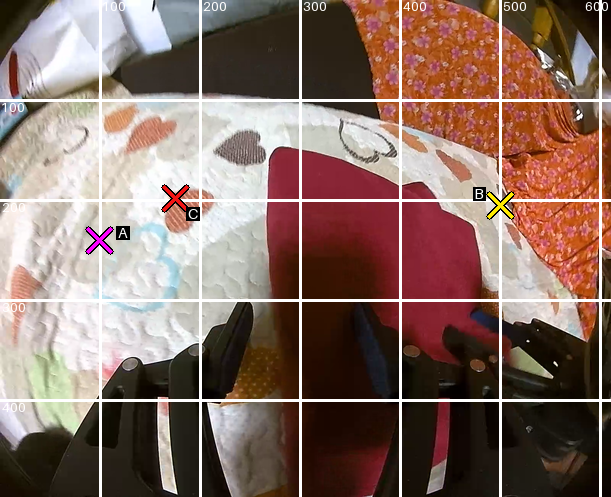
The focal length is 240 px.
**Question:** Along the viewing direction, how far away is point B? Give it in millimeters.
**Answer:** Around 361 millimetres.

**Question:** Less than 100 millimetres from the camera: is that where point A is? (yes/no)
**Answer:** no

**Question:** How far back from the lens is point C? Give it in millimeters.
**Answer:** Maybe 231 millimetres.

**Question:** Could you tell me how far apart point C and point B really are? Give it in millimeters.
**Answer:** Straight line: 573 millimetres.

